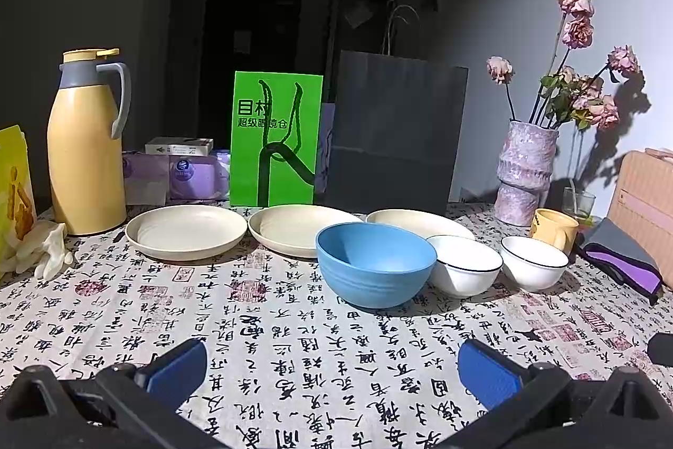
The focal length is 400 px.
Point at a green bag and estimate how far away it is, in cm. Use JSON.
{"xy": [276, 137], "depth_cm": 75.5}
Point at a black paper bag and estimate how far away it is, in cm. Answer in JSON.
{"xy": [393, 134], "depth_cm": 76.2}
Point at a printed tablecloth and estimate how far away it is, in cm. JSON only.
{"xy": [282, 343], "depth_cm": 40.3}
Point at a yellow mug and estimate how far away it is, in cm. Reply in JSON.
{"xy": [553, 226], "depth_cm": 66.6}
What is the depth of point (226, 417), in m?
0.300
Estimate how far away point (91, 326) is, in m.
0.377
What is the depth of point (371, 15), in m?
2.944
